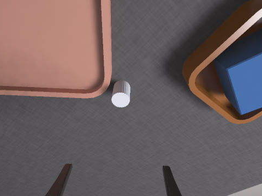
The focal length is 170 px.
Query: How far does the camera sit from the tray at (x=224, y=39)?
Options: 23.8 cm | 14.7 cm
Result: 14.7 cm
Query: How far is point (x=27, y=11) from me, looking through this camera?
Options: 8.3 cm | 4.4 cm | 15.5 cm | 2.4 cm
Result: 15.5 cm
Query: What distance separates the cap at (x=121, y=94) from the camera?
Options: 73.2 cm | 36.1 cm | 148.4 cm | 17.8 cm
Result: 17.8 cm
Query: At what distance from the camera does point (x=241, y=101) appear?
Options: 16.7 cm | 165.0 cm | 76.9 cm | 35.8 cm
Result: 16.7 cm
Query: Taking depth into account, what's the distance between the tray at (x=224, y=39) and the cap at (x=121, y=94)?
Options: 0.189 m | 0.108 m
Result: 0.108 m
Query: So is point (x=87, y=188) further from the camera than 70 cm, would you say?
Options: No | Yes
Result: No
